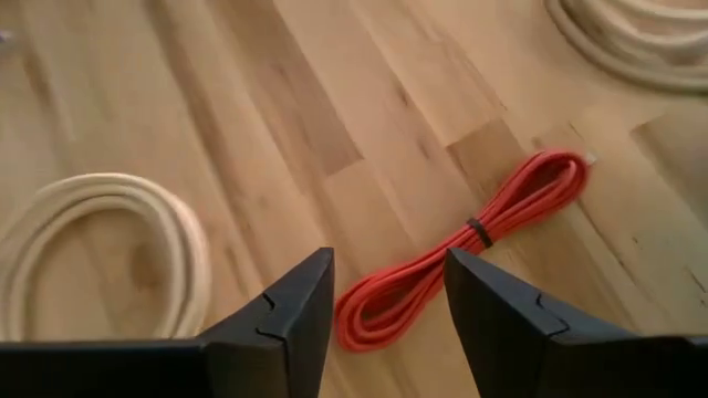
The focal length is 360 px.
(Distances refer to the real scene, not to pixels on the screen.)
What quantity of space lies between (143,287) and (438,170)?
19.5 centimetres

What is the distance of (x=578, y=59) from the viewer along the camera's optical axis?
0.700ft

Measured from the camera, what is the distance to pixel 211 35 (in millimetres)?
258

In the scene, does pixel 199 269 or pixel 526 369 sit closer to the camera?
pixel 526 369

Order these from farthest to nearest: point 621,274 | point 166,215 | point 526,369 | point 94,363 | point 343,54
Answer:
1. point 343,54
2. point 166,215
3. point 621,274
4. point 526,369
5. point 94,363

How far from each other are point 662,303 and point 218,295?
0.239 meters

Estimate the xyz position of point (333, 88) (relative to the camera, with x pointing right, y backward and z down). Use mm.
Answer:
(-18, -233, -73)

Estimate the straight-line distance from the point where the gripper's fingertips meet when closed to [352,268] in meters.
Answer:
0.099

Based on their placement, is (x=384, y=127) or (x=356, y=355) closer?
(x=356, y=355)

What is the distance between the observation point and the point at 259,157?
23.0 cm

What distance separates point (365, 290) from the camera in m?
0.192

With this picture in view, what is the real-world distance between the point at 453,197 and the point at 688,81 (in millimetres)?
148

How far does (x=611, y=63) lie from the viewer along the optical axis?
8.26 inches

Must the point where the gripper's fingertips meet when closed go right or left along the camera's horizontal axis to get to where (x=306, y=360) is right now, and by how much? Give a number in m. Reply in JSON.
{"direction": "left", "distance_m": 0.021}

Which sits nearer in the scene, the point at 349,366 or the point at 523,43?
the point at 349,366

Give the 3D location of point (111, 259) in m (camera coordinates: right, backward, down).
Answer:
(-0.162, -0.229, 0.038)

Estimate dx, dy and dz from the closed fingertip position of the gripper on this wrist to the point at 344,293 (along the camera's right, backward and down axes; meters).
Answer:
(-0.020, -0.089, 0.033)

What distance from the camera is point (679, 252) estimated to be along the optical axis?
183 mm

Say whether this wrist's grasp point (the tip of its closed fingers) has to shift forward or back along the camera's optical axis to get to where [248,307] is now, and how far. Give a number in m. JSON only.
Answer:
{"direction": "back", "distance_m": 0.041}

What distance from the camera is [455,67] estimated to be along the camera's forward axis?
0.735ft

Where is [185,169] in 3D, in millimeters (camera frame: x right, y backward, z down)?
(-116, -236, -20)

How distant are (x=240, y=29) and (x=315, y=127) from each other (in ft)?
0.327

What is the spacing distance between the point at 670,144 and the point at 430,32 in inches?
5.98

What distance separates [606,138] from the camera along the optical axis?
0.200m

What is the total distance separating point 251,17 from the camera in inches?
10.10

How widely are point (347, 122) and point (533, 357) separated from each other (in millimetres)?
185

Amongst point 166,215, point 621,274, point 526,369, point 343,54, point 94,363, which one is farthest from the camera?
point 343,54
